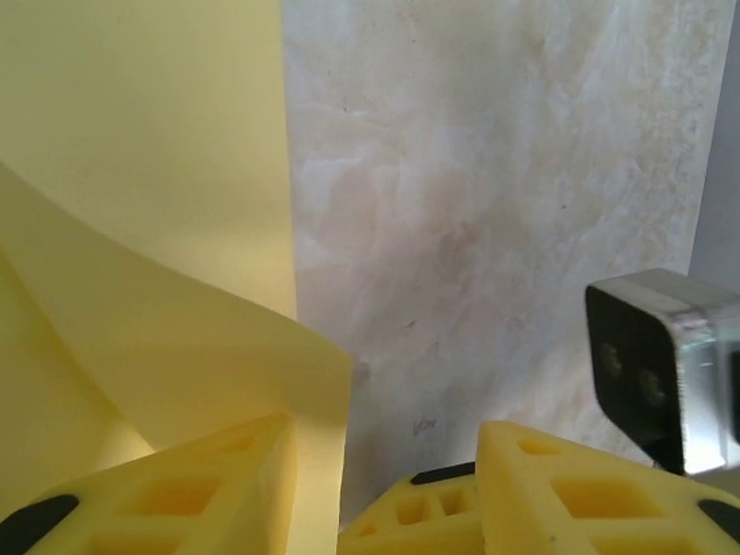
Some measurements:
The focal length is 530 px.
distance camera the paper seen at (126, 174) 97 mm.
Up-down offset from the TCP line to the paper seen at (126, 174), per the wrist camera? Up 42 mm.
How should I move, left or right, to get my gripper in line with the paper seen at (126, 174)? Left.
